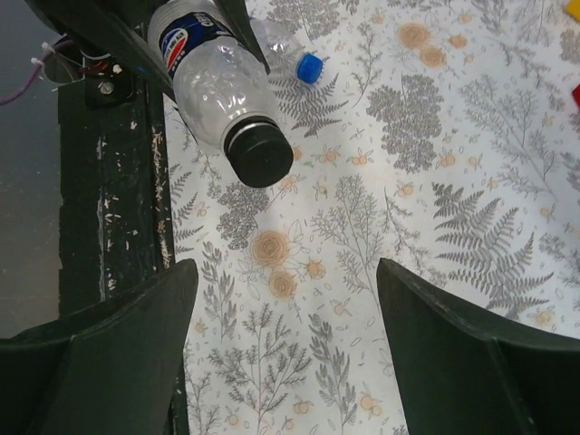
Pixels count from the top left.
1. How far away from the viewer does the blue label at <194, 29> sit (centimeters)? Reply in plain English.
The blue label at <194, 29> sits about 19.8 centimeters away.
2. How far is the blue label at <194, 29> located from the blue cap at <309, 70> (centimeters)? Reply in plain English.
Just about 22.9 centimeters.
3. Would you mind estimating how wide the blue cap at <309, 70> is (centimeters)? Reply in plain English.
2.9 centimeters or so.
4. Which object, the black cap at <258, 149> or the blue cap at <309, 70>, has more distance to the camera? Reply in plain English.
Looks like the blue cap.
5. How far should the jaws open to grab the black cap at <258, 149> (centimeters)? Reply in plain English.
2.7 centimeters
